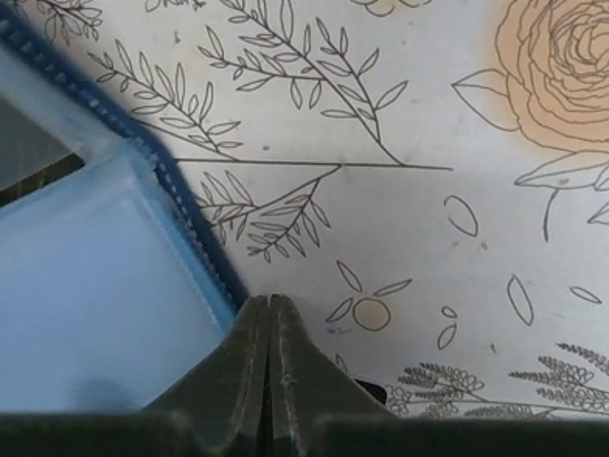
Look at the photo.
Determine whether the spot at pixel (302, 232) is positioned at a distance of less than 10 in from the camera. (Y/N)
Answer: Y
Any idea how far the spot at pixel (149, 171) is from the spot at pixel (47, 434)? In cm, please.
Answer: 11.7 cm
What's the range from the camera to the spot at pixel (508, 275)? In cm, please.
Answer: 14.0 cm
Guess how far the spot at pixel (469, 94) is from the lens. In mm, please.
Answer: 127 mm
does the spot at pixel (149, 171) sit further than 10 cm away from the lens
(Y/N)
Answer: Y
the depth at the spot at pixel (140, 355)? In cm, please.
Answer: 16.0 cm
